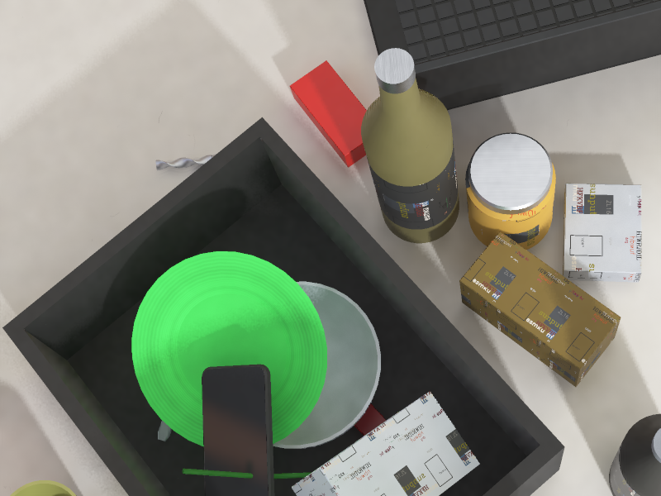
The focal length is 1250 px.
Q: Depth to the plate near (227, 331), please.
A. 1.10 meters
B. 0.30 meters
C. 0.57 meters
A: A
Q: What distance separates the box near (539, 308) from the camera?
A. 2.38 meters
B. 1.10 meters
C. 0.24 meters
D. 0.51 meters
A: B
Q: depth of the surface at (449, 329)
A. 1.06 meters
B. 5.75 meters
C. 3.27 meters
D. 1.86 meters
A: A
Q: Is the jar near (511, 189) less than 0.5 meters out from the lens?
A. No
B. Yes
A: A
